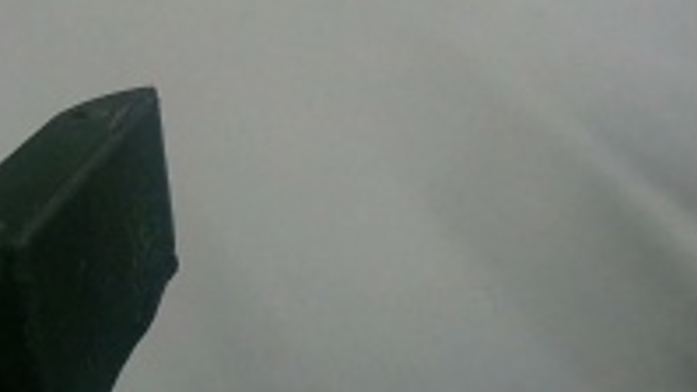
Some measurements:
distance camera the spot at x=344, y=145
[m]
The range from the camera to the spot at x=344, y=145 is 0.16 meters.
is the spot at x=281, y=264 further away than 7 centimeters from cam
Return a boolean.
true
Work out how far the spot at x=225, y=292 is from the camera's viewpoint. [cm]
In camera coordinates, the spot at x=225, y=292 has a depth of 16 centimeters.
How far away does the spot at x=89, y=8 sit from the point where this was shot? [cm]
From where the picture was taken, the spot at x=89, y=8 is about 20 centimeters away.
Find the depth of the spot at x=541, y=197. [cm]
From the lens, the spot at x=541, y=197 is about 14 centimeters away.
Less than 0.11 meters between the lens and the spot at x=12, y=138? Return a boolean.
false
